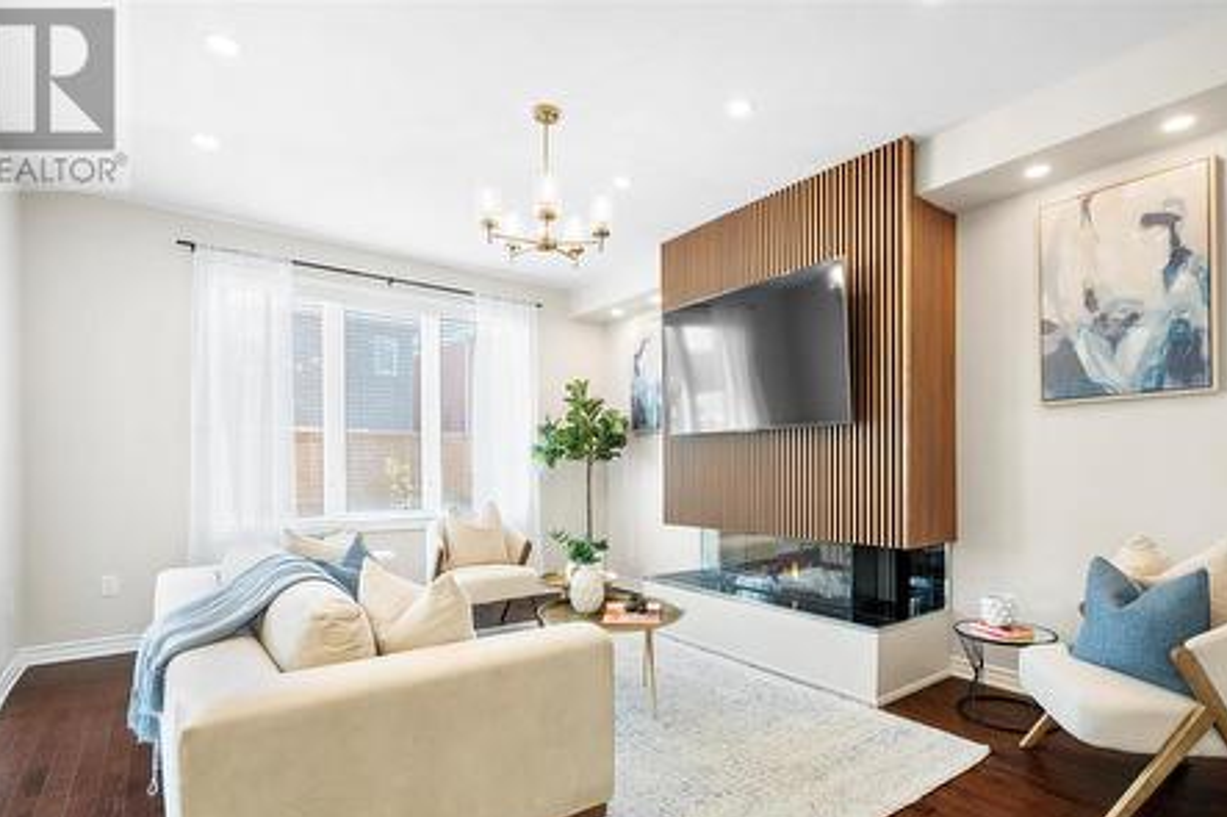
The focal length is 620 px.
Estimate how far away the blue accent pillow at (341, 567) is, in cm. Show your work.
Endpoints: (363, 538), (328, 574)
Real size ≈ 21.1 cm
Size in the image = √((363 − 328)² + (574 − 538)²) = 50 px
Depth = focal length × real size / size in the image = 620 × 21.1 / 50 = 261.6 cm
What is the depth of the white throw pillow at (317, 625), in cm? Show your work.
Endpoints: (256, 633), (374, 634)
Real size ≈ 32.3 cm
Size in the image = √((374 − 256)² + (634 − 633)²) = 118 px
Depth = focal length × real size / size in the image = 620 × 32.3 / 118 = 169.7 cm
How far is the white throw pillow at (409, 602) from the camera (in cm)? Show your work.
Endpoints: (359, 603), (471, 603)
Real size ≈ 33.3 cm
Size in the image = 471 − 359 = 112 px
Depth = focal length × real size / size in the image = 620 × 33.3 / 112 = 184.3 cm
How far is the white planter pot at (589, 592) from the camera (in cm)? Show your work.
Endpoints: (587, 563), (587, 616)
Real size ≈ 26.6 cm
Size in the image = 616 − 563 = 53 px
Depth = focal length × real size / size in the image = 620 × 26.6 / 53 = 311.2 cm
